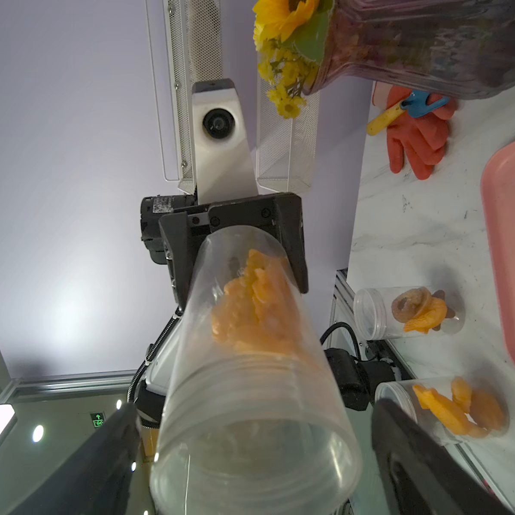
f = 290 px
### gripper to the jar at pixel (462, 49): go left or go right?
right

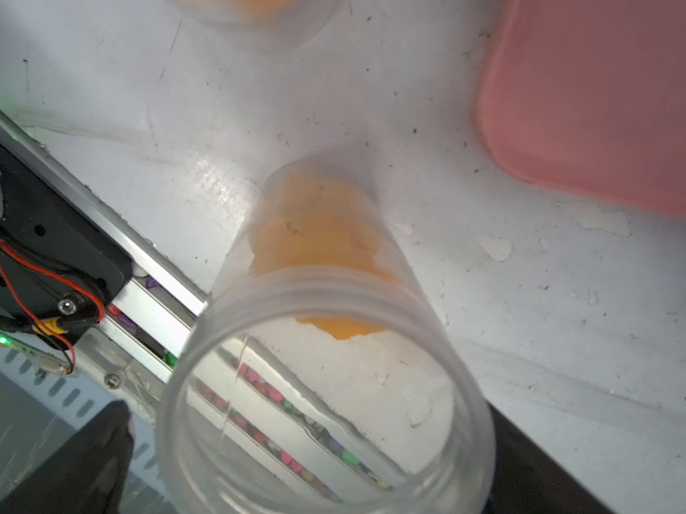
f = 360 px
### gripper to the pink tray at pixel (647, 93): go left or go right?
right

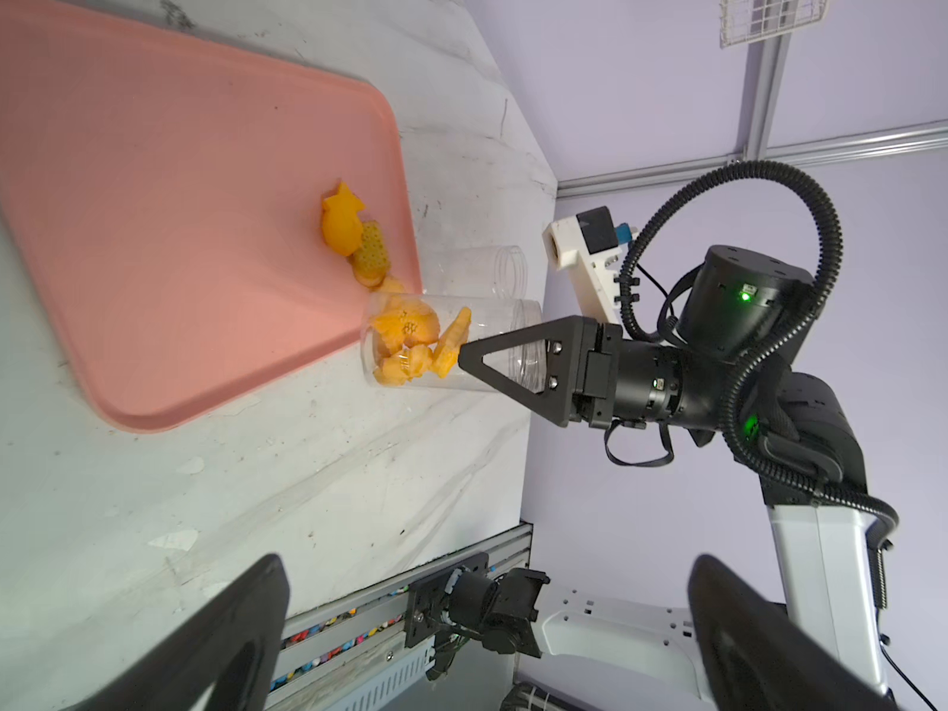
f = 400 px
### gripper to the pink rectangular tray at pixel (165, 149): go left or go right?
left

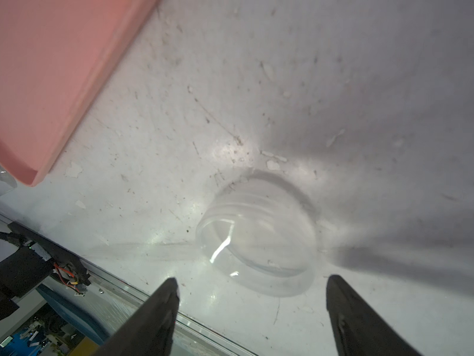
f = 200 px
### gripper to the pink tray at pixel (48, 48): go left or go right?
left

